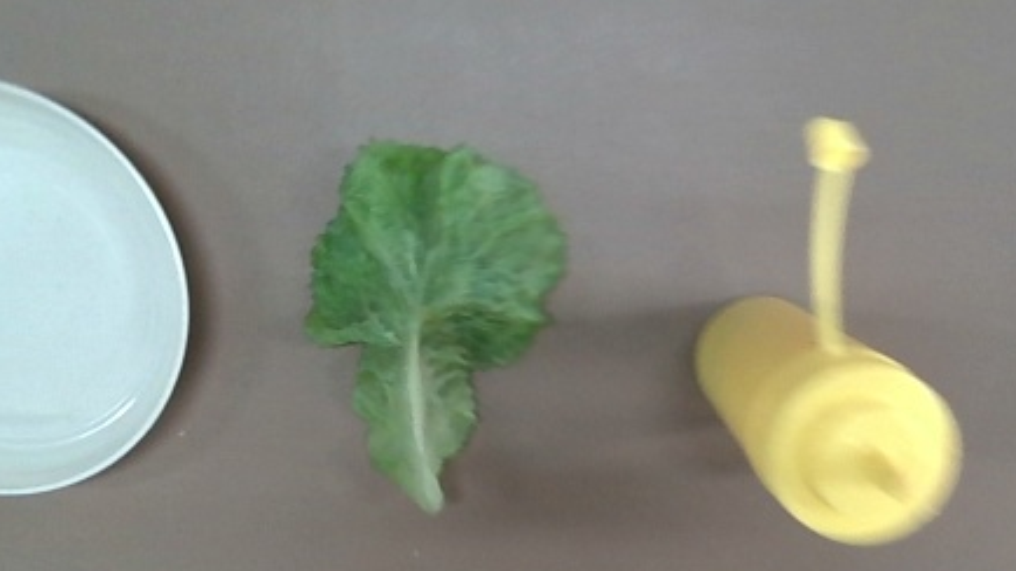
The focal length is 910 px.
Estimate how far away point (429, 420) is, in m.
0.452
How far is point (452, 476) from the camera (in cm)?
47.2
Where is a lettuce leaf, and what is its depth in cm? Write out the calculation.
Pixel: (441, 256)
Opposite edges: (353, 408), (493, 165)
Size in pixels = √((493 - 353)² + (408 - 165)²) = 280 px
Physical size ≈ 13.8 cm
Depth = focal length · physical size / size in pixels = 910 · 13.8 / 280 = 44.9 cm
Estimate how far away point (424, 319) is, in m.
0.437
